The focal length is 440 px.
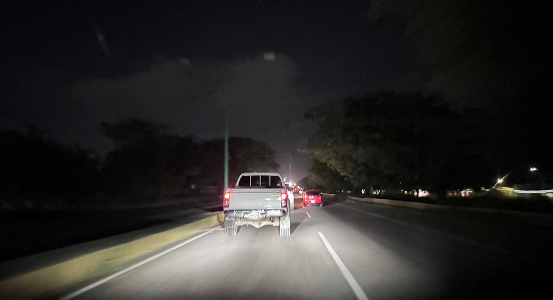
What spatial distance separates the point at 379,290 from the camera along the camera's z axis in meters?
7.82

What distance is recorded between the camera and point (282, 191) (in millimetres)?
15711

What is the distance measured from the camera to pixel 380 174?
5125 centimetres

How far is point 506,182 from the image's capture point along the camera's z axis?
49406mm

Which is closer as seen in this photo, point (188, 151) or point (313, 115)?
point (313, 115)

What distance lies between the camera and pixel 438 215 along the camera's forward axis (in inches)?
1031

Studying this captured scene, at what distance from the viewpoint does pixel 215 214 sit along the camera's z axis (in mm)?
23922

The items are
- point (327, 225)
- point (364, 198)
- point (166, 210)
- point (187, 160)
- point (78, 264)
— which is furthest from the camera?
point (187, 160)

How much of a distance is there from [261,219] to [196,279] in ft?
22.6

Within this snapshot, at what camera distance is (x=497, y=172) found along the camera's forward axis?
33656mm

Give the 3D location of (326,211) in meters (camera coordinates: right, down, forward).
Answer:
(3.71, 4.59, 32.62)

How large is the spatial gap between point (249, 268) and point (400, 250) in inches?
203

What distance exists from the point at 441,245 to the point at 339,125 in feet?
95.2

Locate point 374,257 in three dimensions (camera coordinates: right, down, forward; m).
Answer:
(2.55, 2.81, 11.51)

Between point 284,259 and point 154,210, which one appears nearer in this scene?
point 284,259

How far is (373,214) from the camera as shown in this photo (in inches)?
1170

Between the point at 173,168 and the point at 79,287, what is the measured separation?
180ft

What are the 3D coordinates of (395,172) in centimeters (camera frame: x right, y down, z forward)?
(1162, 217, 4309)

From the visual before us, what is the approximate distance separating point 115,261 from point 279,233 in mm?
7342

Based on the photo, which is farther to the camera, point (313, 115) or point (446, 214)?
point (313, 115)

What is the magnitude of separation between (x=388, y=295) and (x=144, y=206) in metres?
44.5

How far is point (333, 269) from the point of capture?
9.61 metres

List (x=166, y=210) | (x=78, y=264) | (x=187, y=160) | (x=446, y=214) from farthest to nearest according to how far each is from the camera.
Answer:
(x=187, y=160) > (x=166, y=210) > (x=446, y=214) > (x=78, y=264)
